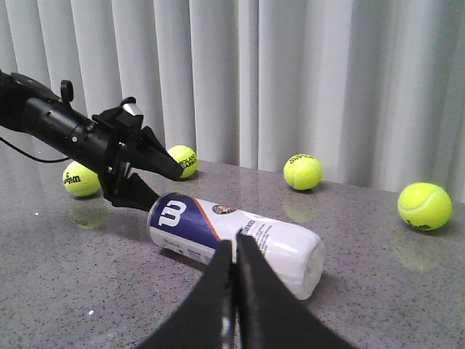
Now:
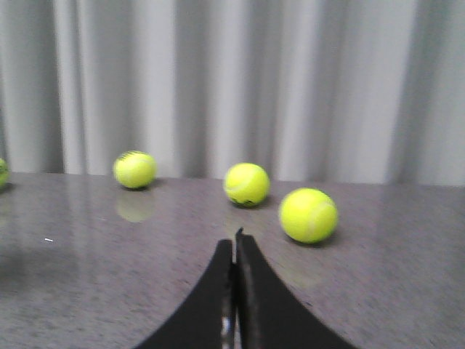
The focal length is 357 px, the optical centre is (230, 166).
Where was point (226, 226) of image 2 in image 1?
[397, 248]
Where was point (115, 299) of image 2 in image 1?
hidden
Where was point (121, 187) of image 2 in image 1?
[288, 187]
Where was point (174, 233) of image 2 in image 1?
[340, 246]
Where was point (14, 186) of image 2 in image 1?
[200, 174]
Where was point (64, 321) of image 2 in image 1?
hidden
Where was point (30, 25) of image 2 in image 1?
[224, 35]
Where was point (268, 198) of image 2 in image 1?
[447, 223]
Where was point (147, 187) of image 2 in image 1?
[312, 190]
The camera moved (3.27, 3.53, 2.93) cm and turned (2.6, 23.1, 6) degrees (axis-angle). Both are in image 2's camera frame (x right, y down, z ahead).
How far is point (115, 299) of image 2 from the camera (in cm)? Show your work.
In image 1: hidden, so can't triangulate
Depth ≈ 33.7 cm
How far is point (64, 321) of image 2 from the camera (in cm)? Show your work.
In image 1: hidden, so can't triangulate
Depth ≈ 30.9 cm
